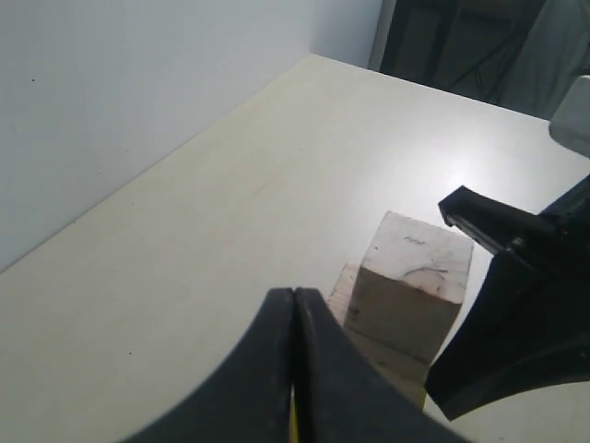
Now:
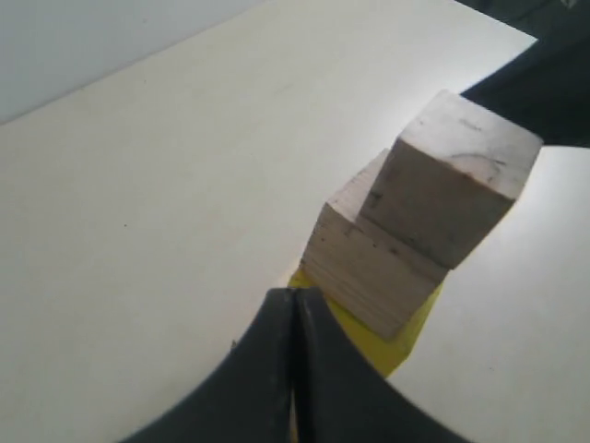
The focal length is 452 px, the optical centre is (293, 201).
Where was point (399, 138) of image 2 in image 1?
[362, 266]
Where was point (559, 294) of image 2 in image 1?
hidden
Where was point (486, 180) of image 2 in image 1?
[435, 290]
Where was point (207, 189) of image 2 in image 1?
[204, 303]
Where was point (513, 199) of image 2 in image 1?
[460, 303]
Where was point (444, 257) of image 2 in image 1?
[422, 354]
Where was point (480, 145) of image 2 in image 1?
[425, 258]
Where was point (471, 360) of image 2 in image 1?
[483, 424]
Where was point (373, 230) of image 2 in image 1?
[358, 339]
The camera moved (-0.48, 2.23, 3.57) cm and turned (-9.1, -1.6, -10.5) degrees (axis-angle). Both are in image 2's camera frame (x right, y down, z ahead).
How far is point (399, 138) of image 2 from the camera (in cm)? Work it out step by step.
Same point in image 1: (362, 266)
Lens distortion: small
With the camera's turn undone = (362, 266) rotated by (9.1, 1.6, 10.5) degrees = (368, 207)
Parallax in y = 207 - 138 = 69 px
Pixels from centre = 207 - 201 = 6 px
Depth = (focal length × move down - pixels from centre × move ahead) / parallax = (452 × 2.23 - 6 × 3.57) / 69 = (1007.96 - 21.42) / 69 = 986.54 / 69 = 14.3 cm
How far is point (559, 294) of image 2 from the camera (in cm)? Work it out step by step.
Same point in image 1: hidden, so can't triangulate
Depth ≈ 41.9 cm
